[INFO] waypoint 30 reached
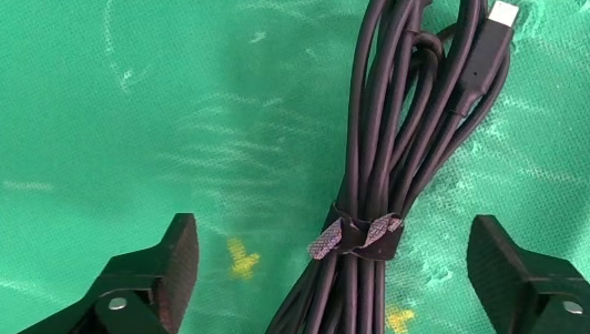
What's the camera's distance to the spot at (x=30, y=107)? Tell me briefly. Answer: About 175mm.
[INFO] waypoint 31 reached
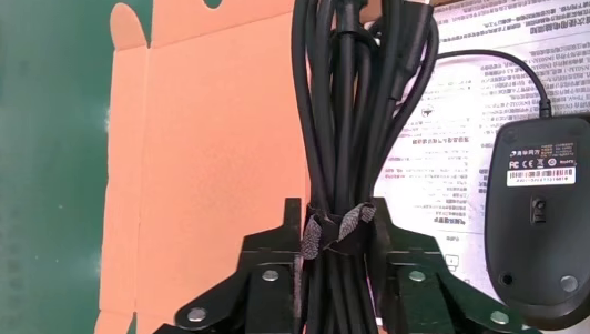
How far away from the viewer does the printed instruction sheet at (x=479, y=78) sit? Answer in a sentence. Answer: I'd say 270mm.
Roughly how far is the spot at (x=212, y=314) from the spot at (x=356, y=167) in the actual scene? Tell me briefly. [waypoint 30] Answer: About 81mm apart.
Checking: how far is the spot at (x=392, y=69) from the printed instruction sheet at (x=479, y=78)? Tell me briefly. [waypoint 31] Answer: Straight line: 151mm.
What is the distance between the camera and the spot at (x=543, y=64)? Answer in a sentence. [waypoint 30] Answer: The camera is 164mm from the spot at (x=543, y=64).
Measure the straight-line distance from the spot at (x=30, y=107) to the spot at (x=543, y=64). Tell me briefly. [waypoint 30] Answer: Estimated: 179mm.
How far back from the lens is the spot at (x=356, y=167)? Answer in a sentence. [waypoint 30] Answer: It's about 149mm away.
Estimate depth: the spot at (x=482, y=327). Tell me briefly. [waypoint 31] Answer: About 102mm.
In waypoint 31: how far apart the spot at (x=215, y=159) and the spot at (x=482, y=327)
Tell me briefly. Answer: About 273mm apart.
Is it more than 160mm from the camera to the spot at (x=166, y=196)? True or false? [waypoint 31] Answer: True.
